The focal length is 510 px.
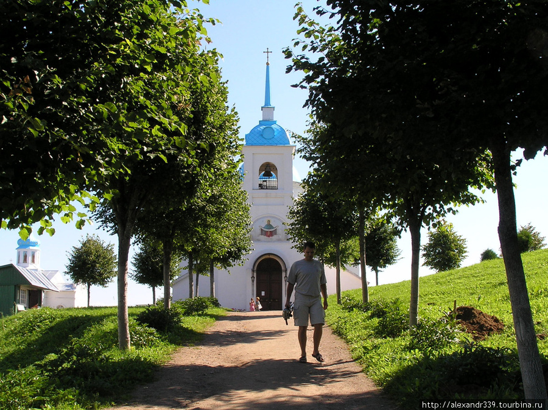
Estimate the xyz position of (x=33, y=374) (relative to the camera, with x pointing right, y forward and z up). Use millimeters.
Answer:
(-3025, 6359, -2126)

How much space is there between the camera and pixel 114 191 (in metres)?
6.60

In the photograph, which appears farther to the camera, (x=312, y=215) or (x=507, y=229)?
(x=312, y=215)

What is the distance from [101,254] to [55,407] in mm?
37451

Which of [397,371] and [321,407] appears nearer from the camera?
[321,407]

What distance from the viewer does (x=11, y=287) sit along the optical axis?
1890 inches

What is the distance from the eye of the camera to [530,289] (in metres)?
12.8

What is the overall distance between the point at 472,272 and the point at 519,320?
16.8 metres

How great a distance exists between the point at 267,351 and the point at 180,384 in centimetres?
299

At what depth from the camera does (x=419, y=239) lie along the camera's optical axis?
383 inches

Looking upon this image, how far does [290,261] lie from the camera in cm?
3809

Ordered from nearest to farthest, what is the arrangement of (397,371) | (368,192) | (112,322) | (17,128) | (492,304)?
(17,128) → (397,371) → (368,192) → (492,304) → (112,322)

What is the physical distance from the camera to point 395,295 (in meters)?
20.2

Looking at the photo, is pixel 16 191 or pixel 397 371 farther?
pixel 397 371

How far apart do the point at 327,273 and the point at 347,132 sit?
33867mm

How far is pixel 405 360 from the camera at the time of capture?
22.7 ft

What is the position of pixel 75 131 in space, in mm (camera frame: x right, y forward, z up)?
(-2009, 5133, 741)

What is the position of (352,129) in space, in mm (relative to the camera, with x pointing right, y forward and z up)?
(815, 5234, 781)

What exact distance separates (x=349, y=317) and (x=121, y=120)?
9.85m

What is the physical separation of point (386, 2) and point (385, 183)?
11.5 ft

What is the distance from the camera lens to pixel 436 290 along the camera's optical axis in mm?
17531

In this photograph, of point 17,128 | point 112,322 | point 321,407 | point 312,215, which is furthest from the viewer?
point 312,215

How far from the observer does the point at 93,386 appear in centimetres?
633
